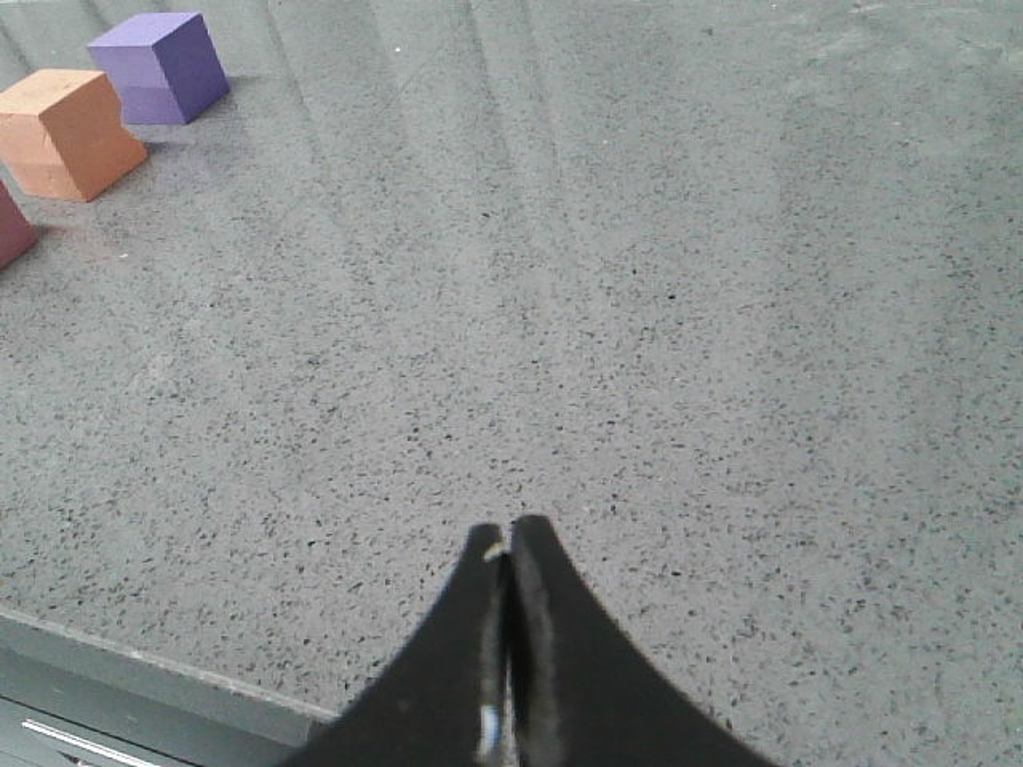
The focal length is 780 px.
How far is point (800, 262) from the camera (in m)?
0.346
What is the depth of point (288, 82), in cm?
61.7
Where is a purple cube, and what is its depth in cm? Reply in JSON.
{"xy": [157, 56], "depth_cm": 55.7}
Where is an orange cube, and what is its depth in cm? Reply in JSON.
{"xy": [66, 143], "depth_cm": 49.0}
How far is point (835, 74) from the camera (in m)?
0.470
